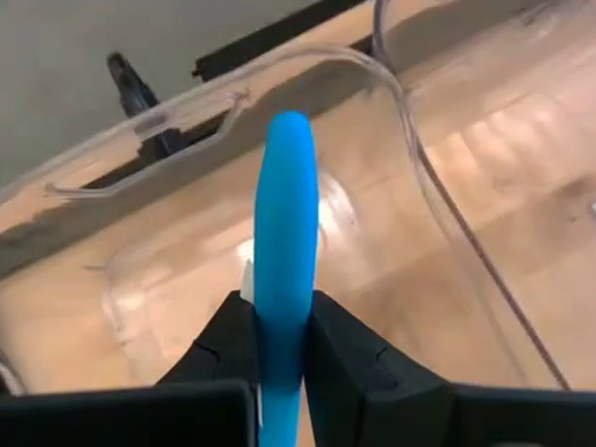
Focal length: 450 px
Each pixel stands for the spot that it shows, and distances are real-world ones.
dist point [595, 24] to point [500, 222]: 11.6cm
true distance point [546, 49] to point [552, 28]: 1.2cm
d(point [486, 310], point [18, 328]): 25.2cm
